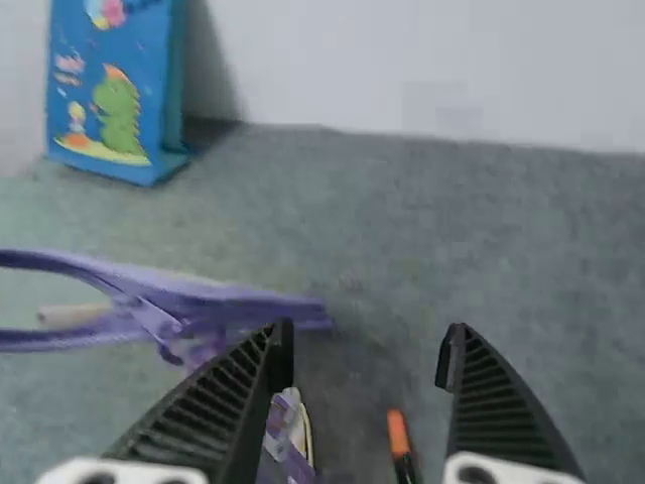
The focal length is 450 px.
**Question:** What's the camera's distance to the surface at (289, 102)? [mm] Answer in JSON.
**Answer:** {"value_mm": 543}

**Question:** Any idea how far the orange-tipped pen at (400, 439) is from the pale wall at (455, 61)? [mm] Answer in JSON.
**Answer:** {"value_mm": 335}

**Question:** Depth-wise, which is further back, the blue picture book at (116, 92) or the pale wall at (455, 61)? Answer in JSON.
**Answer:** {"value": "blue picture book"}

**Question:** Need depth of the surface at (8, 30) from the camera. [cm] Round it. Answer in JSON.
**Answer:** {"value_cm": 63}

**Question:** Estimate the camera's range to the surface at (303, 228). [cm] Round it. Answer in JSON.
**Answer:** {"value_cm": 42}

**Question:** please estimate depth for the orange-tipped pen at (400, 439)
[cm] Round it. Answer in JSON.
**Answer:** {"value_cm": 27}

